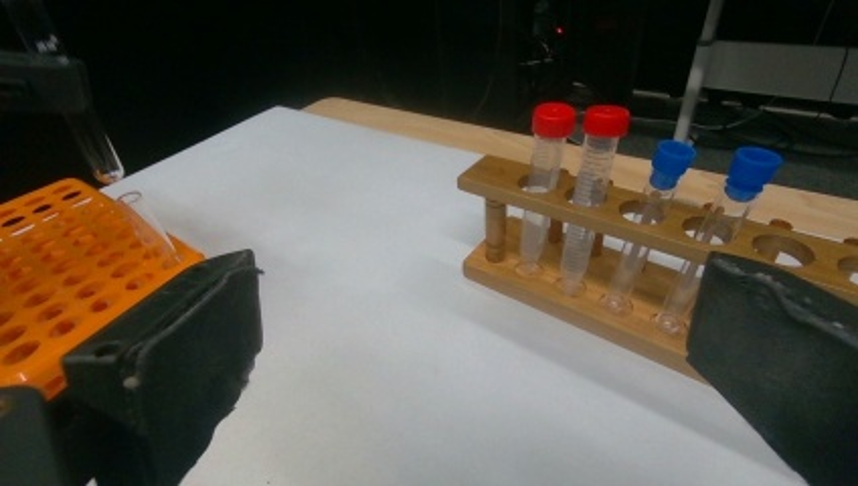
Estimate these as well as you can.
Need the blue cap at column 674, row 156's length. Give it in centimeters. 2.3 cm
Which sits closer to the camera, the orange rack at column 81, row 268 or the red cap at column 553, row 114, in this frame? the red cap
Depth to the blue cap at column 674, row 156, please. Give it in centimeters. 19.6 cm
